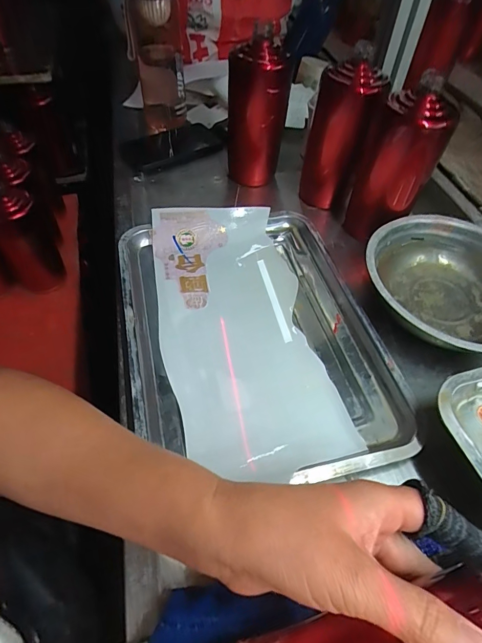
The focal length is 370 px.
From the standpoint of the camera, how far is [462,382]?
321 mm

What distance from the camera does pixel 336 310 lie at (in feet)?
1.419

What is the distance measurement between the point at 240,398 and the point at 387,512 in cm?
18.7

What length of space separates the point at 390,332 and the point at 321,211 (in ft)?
0.780

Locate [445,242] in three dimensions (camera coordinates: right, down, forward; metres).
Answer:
(0.268, -0.103, 0.485)

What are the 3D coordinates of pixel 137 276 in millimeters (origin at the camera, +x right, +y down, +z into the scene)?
(-124, -54, 445)

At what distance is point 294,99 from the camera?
2.361 ft

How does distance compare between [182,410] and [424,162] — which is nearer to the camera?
[182,410]

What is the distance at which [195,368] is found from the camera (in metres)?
0.372

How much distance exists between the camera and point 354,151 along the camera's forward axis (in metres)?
0.505

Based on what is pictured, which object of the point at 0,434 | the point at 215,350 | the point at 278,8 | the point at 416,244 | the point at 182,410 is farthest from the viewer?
the point at 278,8

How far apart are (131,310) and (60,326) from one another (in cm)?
38.9

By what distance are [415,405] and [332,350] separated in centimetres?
9.7

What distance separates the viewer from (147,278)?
0.452 m

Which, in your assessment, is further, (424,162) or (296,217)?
(296,217)

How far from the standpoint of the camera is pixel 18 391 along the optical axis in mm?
255

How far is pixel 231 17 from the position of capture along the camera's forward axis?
0.761 meters

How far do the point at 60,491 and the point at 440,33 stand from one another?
89.0 cm

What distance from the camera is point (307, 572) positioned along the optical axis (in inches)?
6.08

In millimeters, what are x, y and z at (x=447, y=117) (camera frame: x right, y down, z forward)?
(226, -222, 404)

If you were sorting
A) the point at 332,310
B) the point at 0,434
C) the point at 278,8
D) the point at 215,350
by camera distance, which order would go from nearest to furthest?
the point at 0,434
the point at 215,350
the point at 332,310
the point at 278,8

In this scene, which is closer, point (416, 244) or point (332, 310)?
point (332, 310)

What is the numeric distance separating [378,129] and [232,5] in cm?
52.9
